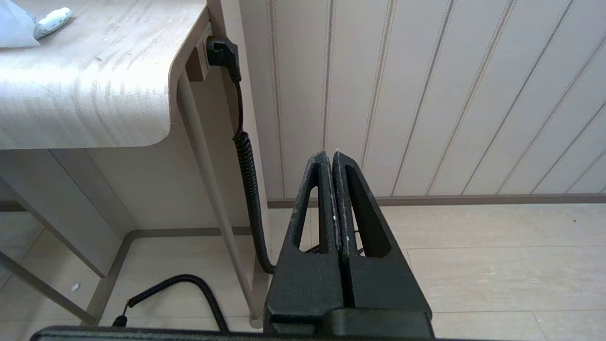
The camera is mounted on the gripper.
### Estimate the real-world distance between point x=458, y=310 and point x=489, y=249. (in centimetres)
roughly 27.0 centimetres

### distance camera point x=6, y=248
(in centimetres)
roughly 109.4 centimetres

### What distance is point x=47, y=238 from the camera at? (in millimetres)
roughly 1126 millimetres

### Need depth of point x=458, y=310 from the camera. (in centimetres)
roughly 95.9 centimetres

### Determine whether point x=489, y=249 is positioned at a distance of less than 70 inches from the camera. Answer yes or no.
yes

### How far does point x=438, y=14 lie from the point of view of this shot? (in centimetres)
roughly 69.2 centimetres

